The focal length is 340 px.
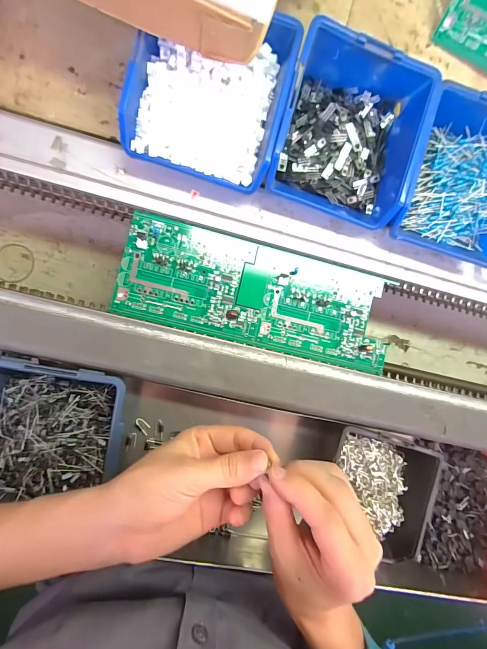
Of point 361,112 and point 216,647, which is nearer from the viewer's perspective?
point 216,647

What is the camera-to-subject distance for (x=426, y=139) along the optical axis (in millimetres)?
282

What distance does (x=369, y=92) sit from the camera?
1.008ft

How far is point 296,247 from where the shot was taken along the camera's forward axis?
0.322m

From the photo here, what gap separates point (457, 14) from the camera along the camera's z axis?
0.330 meters

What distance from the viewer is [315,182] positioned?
1.004 feet

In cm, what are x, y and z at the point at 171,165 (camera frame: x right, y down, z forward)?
(-5.9, -13.2, 27.9)

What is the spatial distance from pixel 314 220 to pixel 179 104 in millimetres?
151

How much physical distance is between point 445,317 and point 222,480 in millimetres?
394

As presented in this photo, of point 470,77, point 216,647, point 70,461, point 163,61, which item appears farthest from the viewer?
point 470,77

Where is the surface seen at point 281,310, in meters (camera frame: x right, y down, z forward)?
(0.037, -0.014, 0.325)

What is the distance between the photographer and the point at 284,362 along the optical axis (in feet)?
1.036

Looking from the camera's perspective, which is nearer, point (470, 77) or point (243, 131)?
point (243, 131)

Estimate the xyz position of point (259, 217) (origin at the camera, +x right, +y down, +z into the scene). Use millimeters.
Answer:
(15, -100, 312)

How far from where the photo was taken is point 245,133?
28.6 cm

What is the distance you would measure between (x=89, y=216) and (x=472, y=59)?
44.7 cm

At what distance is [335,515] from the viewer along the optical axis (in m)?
0.198

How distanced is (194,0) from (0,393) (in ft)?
1.097

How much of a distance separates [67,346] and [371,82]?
0.358 meters

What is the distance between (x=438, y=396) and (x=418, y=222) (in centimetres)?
17.3

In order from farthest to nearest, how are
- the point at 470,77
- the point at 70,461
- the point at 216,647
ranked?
1. the point at 470,77
2. the point at 70,461
3. the point at 216,647

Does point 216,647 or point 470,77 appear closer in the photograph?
point 216,647

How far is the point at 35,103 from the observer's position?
299 millimetres
